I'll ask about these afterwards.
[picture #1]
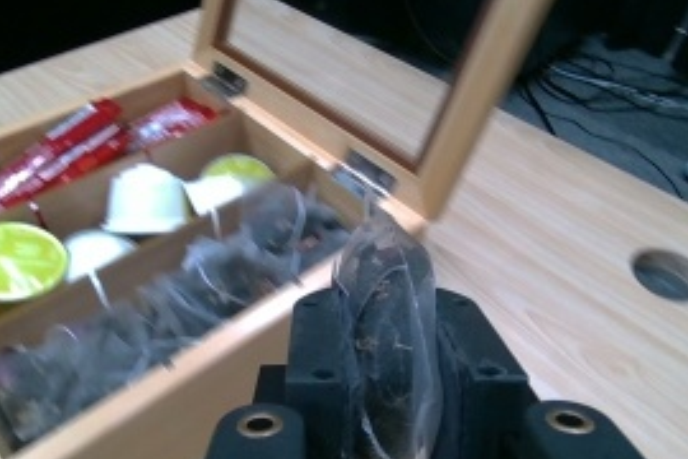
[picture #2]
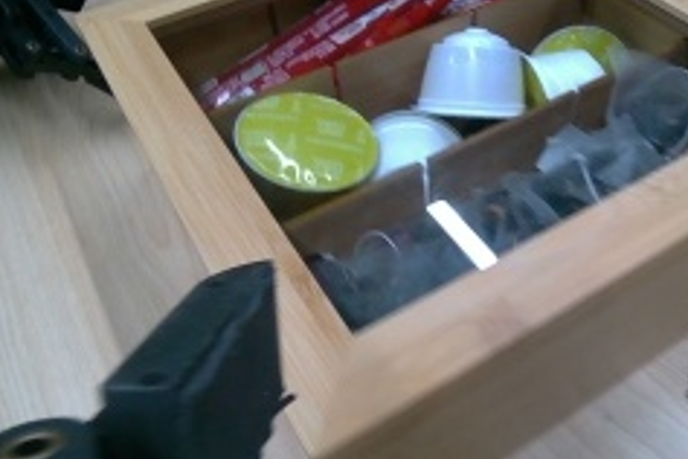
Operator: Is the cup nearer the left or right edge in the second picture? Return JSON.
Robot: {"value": "right"}
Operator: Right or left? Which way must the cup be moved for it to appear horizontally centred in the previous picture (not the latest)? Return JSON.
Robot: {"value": "right"}
